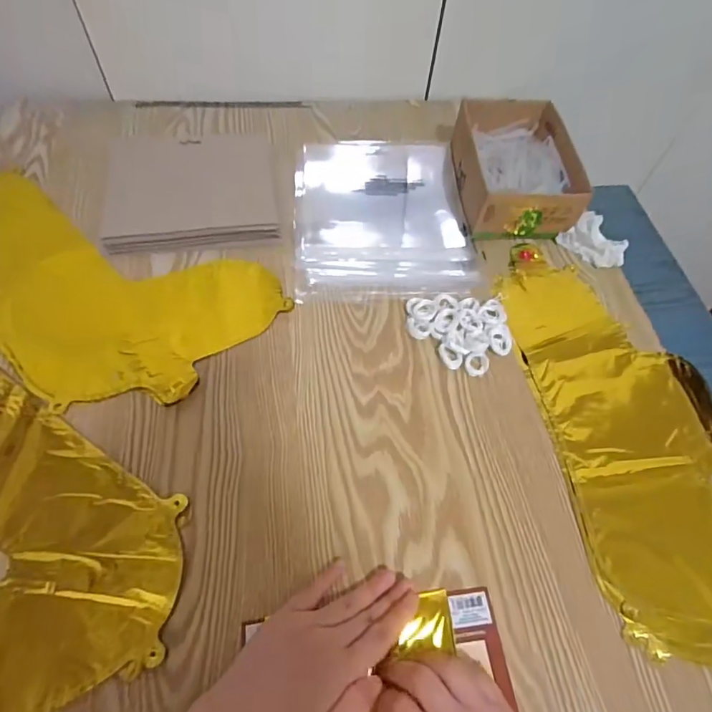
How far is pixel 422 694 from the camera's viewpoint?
0.312 m

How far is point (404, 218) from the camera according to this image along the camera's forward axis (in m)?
0.600

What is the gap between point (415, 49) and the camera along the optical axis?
714 mm

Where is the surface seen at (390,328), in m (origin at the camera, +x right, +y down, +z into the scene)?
(0.037, -0.029, 0.511)

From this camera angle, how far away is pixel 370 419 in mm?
454

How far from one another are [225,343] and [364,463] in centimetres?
18.8

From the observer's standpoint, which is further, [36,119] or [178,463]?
[36,119]

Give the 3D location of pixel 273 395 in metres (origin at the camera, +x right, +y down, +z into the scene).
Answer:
(-0.080, 0.038, 0.464)

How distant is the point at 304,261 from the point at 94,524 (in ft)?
1.088

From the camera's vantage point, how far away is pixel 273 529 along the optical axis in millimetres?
397

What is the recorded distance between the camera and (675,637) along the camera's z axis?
14.89 inches

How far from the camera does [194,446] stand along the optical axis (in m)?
0.433

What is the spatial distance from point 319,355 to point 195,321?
0.136 metres

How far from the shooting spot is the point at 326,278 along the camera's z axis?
0.542 meters

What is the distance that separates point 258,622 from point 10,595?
18.5 centimetres

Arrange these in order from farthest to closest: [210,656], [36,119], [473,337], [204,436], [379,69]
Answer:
[379,69], [36,119], [473,337], [204,436], [210,656]

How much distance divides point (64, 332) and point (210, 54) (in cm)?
46.1

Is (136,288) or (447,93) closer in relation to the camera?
(136,288)

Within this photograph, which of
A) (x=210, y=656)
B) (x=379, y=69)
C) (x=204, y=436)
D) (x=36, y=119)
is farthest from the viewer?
(x=379, y=69)

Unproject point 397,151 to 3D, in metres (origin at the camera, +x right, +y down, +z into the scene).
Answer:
(0.057, -0.281, 0.660)

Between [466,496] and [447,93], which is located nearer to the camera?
[466,496]

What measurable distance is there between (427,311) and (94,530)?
14.53 inches

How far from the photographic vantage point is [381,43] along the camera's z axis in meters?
0.709
